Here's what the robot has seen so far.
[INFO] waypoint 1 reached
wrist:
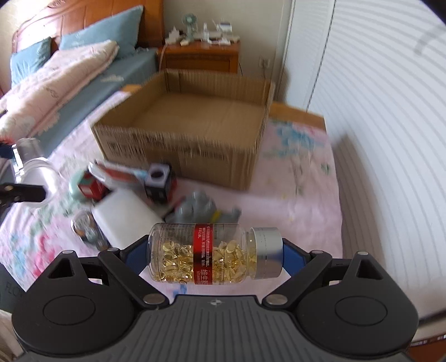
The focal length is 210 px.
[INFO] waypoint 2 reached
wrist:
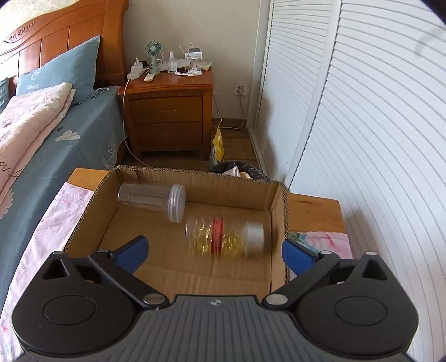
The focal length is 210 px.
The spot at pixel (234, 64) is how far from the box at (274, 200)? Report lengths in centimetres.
120 centimetres.

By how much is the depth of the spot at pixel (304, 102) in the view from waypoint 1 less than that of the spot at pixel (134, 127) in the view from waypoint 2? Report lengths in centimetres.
27 centimetres.

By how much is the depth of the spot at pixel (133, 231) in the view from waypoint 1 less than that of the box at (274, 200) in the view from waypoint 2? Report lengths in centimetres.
8 centimetres.

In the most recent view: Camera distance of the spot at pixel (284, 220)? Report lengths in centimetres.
23 centimetres.

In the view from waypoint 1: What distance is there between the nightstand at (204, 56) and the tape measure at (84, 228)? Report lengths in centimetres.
110 centimetres.

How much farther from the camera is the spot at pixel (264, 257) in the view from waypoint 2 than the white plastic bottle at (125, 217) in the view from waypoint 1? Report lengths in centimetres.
4 centimetres.

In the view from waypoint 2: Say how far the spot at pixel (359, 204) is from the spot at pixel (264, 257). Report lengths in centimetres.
29 centimetres.

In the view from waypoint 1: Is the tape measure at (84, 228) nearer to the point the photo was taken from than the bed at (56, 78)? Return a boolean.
True

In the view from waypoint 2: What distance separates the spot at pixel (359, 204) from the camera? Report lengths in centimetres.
38 centimetres.

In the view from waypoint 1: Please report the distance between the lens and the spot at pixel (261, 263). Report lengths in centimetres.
11 centimetres.

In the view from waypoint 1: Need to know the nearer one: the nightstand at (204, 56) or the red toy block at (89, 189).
The red toy block.

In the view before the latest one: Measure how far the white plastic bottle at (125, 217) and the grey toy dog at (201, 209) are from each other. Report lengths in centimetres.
9 centimetres.

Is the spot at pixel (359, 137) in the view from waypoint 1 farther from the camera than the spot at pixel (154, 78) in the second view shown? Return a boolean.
False

